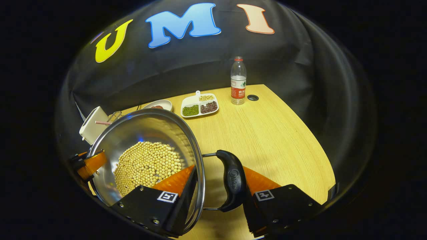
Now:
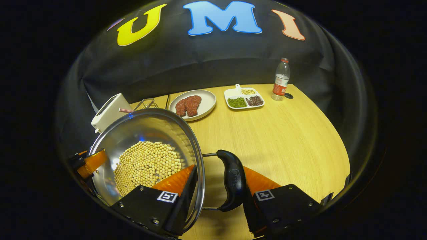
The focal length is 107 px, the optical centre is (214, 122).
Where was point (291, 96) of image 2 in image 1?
[257, 98]
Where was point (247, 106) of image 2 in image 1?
[199, 113]
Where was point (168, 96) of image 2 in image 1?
[138, 106]
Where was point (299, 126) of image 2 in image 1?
[257, 132]
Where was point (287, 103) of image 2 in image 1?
[248, 106]
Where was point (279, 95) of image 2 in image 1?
[237, 98]
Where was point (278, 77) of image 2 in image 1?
[233, 79]
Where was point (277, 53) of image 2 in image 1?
[239, 53]
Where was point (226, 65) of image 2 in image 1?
[185, 73]
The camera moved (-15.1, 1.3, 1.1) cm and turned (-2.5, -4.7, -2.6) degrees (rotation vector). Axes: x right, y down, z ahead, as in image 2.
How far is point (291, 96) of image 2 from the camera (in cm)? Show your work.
Match in image 1: (257, 98)
Lens distortion: too large to triangulate
Estimated depth: about 43.1 cm
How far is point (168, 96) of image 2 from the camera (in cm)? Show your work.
Match in image 1: (138, 106)
Lens distortion: too large to triangulate
Estimated depth: about 53.5 cm
